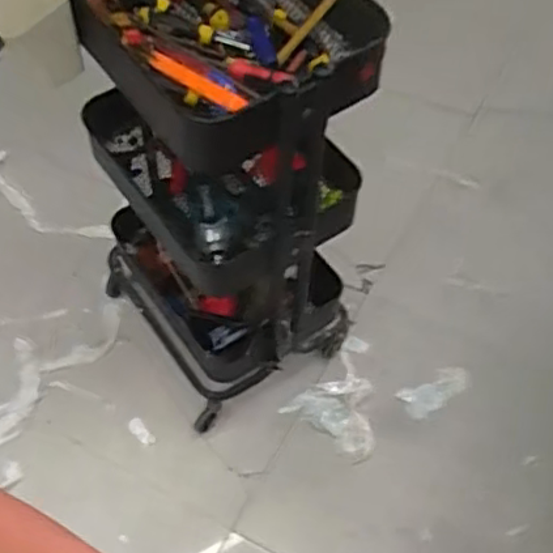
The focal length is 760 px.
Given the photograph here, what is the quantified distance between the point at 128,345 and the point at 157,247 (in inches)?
10.67

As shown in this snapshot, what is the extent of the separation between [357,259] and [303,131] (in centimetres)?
76.1

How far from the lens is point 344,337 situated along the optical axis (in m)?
1.571

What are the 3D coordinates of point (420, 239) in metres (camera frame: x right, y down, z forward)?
(0.304, -0.074, 1.666)

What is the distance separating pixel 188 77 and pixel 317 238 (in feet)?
1.110

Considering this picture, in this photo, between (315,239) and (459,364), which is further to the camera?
(459,364)

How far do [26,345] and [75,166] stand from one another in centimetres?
46.8

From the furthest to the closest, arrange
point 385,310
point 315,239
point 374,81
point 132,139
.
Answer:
point 385,310
point 132,139
point 315,239
point 374,81

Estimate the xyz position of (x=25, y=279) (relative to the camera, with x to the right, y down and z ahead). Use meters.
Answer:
(-0.614, 0.006, 1.832)

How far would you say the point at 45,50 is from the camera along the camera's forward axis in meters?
1.049

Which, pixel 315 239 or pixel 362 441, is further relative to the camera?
pixel 362 441

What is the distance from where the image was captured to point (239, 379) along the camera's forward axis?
1417 millimetres

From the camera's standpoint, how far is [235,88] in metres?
0.955

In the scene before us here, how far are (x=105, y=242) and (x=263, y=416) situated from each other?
22.39 inches

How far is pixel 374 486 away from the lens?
142.0cm

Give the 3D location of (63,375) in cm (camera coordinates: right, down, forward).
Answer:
(-43.8, 20.3, 152.3)

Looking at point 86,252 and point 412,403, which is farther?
point 86,252

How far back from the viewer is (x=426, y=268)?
1651 mm

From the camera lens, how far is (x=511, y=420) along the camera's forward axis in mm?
1498

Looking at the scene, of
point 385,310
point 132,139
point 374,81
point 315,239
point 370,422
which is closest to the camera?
point 374,81

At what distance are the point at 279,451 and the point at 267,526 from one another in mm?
150

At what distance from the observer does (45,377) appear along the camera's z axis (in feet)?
4.999

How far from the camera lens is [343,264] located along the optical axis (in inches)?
68.42
